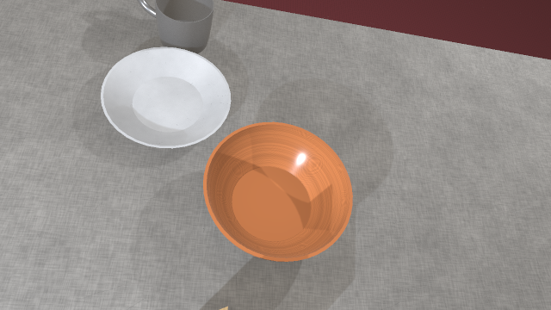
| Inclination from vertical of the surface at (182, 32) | 1 degree |
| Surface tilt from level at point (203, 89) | 26 degrees |
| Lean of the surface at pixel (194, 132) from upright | 59 degrees |
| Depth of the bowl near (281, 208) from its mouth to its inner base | 4.7 cm |
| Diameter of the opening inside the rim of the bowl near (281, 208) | 15.9 cm |
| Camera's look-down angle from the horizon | 58 degrees |
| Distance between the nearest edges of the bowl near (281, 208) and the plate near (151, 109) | 3.6 cm |
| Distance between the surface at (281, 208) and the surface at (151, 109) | 20.6 cm |
